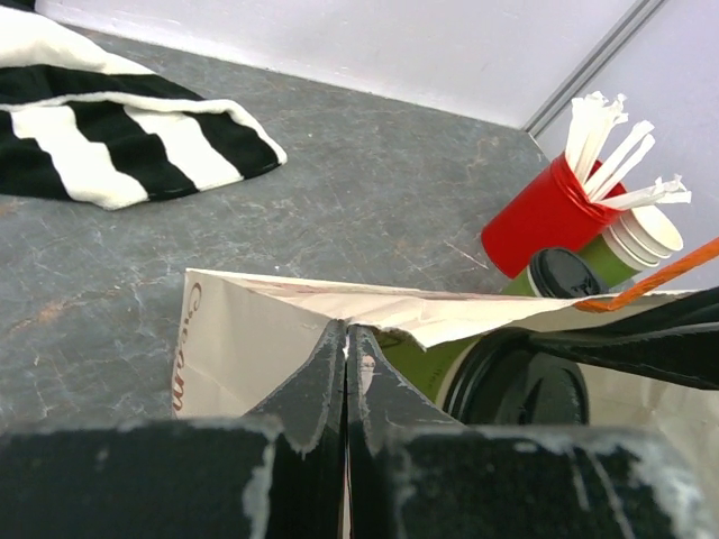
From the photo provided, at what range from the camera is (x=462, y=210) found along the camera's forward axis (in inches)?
27.14

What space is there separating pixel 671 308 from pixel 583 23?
0.82 metres

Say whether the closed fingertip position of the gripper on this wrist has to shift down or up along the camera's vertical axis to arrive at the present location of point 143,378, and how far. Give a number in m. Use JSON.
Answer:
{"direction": "down", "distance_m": 0.061}

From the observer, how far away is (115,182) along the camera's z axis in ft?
1.36

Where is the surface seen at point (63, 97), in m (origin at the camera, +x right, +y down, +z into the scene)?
(-0.272, -0.158, 0.439)

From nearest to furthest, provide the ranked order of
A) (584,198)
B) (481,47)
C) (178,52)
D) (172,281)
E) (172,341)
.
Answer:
(172,341) → (172,281) → (584,198) → (178,52) → (481,47)

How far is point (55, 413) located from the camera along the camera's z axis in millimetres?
312

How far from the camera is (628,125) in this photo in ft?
2.83

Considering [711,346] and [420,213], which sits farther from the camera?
[420,213]

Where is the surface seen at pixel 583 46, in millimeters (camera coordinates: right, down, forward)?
(403, -402, 875)

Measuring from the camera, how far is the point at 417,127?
0.77m

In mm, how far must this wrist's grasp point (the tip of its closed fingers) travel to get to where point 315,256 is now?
358

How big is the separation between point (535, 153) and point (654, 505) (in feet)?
3.26

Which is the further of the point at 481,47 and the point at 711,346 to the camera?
the point at 481,47

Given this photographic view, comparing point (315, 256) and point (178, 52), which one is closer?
point (315, 256)

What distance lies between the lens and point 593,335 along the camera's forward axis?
0.20 m

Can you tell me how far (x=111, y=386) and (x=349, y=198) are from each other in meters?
0.34

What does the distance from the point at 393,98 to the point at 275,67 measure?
0.725ft

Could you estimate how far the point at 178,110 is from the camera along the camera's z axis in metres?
0.51

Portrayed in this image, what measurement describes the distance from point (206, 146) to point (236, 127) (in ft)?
0.16

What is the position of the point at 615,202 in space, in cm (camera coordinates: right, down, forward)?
(29.3, -7.7, 55.8)

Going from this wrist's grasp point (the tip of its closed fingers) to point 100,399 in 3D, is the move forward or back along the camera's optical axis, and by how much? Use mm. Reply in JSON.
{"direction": "forward", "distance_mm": 180}

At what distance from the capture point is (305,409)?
0.08 metres

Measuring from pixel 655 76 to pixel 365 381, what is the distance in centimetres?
95.3

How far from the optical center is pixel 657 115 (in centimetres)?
82.5

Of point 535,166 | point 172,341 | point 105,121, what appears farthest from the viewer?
point 535,166

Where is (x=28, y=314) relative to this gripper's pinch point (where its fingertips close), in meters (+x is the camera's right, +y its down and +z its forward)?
(-0.231, 0.013, 0.189)
